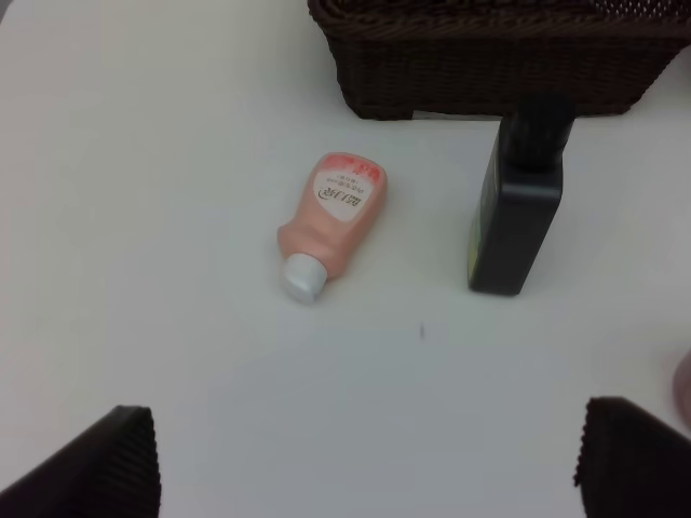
The dark basket at (486, 64) has a depth from the camera of 47.6 cm.
The table at (162, 162) has a depth from the camera of 49.2 cm.
The spot at pixel (592, 51) has a depth from the camera of 47.0 cm.
